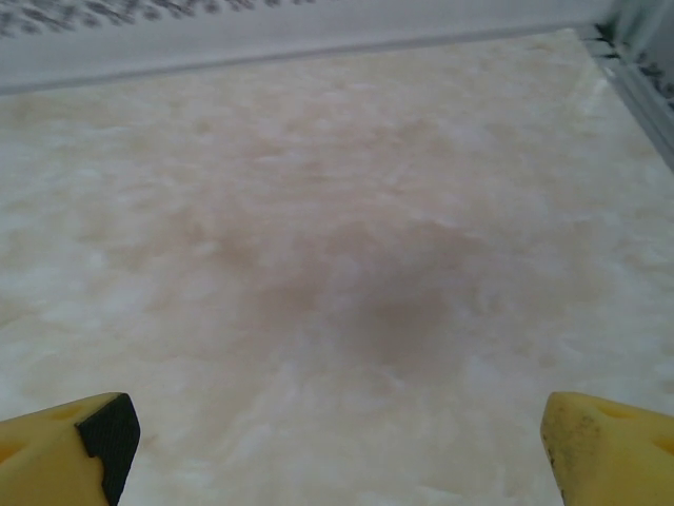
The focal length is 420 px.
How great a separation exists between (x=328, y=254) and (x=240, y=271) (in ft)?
0.20

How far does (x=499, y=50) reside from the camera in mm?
404

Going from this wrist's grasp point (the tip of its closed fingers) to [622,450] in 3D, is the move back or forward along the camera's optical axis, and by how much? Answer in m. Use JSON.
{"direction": "back", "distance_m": 0.025}

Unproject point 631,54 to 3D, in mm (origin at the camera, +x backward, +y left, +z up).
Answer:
(-436, -313, 216)

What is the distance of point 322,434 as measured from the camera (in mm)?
231

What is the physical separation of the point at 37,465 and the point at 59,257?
28.8 cm

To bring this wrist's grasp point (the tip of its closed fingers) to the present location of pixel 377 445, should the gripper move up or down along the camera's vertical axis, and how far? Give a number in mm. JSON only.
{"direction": "down", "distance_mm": 68}

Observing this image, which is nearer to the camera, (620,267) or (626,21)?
(620,267)

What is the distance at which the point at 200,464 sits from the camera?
22.6 cm

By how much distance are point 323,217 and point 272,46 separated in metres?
0.24

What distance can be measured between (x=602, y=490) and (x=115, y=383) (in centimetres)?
25.9

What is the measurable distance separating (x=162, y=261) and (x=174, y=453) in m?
0.13

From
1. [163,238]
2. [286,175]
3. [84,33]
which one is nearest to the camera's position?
[163,238]

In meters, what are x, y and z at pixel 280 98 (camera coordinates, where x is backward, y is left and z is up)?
(-0.384, 0.053, 0.147)

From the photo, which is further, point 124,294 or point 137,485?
point 124,294

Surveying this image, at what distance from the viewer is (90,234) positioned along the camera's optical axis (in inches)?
12.36

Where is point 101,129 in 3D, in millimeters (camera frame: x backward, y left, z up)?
(-377, 216, 118)

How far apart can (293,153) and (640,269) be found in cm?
26.7

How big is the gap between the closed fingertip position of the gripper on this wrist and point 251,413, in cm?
16.4

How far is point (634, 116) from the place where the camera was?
0.36m

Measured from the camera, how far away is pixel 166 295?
0.28 meters

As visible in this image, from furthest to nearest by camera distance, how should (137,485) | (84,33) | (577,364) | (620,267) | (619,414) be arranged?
(84,33)
(620,267)
(577,364)
(137,485)
(619,414)

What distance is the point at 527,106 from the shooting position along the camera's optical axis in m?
0.36

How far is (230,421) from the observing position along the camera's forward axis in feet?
0.78

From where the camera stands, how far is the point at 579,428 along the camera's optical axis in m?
0.08

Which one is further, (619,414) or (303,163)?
(303,163)

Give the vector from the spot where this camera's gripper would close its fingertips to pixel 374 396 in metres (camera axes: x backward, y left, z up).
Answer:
(-0.147, -0.021, -0.045)
